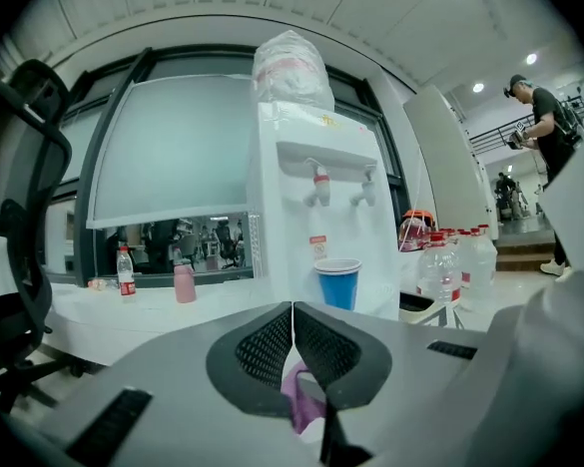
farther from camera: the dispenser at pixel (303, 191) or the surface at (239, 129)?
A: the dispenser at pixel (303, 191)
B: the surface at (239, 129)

B

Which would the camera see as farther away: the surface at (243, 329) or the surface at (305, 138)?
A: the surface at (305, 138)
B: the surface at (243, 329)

A

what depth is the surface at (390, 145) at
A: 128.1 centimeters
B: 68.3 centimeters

A

